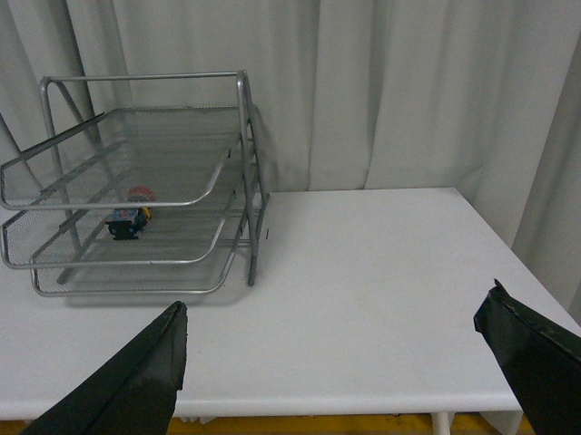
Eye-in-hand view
(1) In terms of depth, which comes first from the camera: the button at pixel [132, 218] or point [135, 123]?
Solution: the button at pixel [132, 218]
